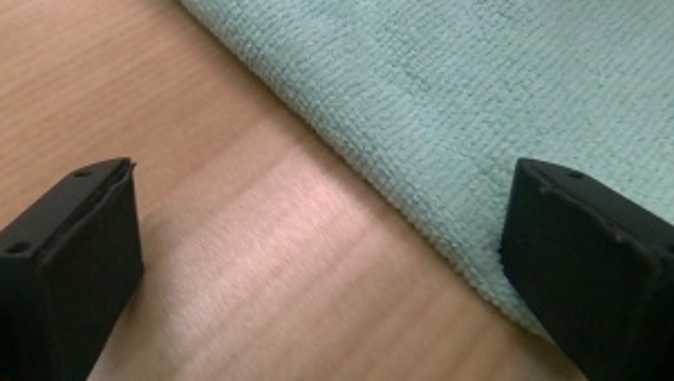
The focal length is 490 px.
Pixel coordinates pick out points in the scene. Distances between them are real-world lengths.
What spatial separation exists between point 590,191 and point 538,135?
30 mm

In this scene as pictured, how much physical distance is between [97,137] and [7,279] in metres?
0.061

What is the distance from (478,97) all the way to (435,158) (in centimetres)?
2.0

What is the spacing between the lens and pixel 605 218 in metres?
0.072

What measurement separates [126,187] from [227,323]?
0.114 feet

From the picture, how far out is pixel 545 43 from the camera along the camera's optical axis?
125mm

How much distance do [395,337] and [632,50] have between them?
0.308 feet

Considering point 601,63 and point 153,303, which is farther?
point 601,63

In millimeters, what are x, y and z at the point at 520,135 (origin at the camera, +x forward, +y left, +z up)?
(107, -39, 12)

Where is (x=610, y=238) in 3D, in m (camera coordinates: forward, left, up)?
(0.070, -0.037, -0.007)

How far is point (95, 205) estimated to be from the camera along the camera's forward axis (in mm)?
72

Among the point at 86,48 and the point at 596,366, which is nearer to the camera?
the point at 596,366

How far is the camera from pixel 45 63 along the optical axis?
118mm

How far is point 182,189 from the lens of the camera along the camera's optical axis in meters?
0.108

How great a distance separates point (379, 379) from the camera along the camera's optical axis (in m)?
0.095

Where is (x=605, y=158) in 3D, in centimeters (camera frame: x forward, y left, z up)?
(10.8, -5.6, 0.7)

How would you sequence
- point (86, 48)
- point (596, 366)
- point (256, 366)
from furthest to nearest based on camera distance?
point (86, 48)
point (256, 366)
point (596, 366)

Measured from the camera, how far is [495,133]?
0.107m

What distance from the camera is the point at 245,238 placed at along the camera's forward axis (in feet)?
0.343

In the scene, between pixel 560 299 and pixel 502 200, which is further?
pixel 502 200

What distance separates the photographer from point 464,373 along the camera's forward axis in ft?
0.322

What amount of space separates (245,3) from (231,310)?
0.073 m

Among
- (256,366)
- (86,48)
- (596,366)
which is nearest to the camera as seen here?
(596,366)
